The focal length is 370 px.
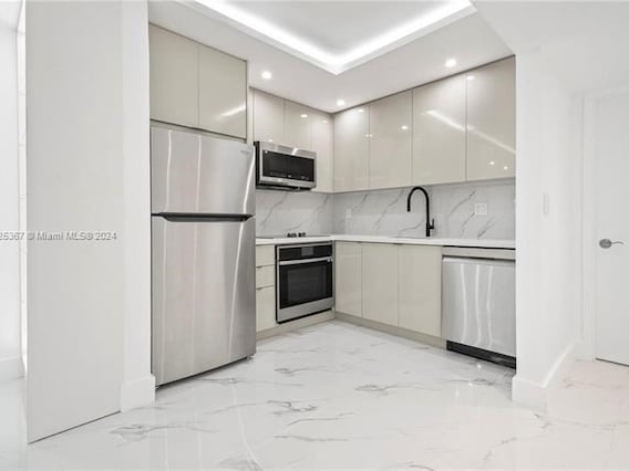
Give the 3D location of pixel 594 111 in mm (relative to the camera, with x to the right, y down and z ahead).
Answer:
(2047, -912, 2621)

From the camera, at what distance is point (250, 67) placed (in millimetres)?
2984

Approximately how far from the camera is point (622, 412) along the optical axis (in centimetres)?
188

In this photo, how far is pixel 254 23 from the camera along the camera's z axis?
2612mm

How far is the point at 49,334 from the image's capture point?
5.81 feet

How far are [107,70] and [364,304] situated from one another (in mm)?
2644

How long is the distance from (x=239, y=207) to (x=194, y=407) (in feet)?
4.17

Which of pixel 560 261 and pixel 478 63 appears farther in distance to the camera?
pixel 478 63

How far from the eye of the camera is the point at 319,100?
147 inches

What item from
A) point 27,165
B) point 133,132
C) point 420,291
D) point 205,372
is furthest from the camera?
point 420,291

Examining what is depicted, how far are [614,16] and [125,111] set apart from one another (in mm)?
2413

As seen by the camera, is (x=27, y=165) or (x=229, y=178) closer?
(x=27, y=165)

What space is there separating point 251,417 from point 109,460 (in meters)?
0.64

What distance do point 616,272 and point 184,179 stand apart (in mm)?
3049

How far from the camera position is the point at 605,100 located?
258 centimetres

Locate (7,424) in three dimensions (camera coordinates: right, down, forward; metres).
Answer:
(-1.54, 0.95, 1.90)

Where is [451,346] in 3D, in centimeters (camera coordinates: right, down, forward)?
(108, 88, 287)

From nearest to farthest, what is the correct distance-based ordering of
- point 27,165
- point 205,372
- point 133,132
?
point 27,165 → point 133,132 → point 205,372

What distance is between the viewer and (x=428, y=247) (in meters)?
2.93

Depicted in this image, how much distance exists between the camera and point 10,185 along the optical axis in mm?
2461

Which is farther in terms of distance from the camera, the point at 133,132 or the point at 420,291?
the point at 420,291

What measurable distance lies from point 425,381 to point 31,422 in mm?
2089

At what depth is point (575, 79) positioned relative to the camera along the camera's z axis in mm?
2359
